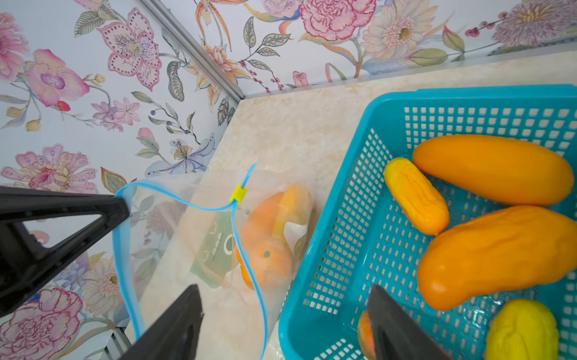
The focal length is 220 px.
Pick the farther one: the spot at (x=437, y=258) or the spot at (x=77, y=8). spot at (x=77, y=8)
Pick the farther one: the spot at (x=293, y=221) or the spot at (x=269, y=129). spot at (x=269, y=129)
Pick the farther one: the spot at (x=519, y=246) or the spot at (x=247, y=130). spot at (x=247, y=130)
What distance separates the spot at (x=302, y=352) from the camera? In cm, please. 24.5
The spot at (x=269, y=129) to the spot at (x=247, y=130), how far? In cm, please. 9.1
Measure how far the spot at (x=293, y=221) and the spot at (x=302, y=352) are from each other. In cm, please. 15.2
